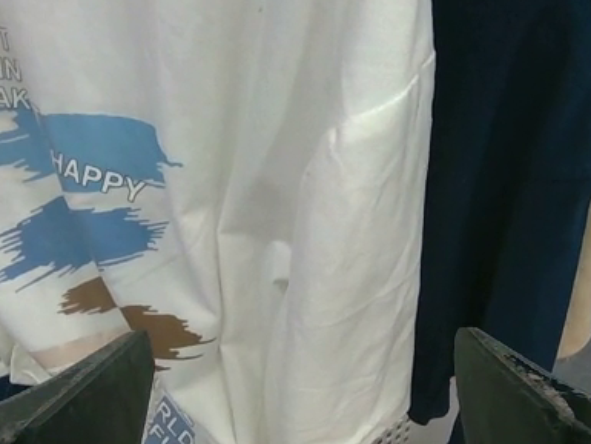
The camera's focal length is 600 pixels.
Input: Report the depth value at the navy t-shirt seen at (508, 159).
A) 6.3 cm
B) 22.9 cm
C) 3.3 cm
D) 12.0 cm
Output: B
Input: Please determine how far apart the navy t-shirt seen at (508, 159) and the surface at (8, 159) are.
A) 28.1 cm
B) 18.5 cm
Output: A
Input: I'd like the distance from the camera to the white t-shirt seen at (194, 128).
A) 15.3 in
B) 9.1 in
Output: B
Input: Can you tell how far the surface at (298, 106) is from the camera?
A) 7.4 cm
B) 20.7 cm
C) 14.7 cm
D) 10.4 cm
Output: B
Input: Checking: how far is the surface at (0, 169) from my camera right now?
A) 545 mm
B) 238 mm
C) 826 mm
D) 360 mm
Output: D
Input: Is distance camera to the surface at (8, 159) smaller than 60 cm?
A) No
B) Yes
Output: B
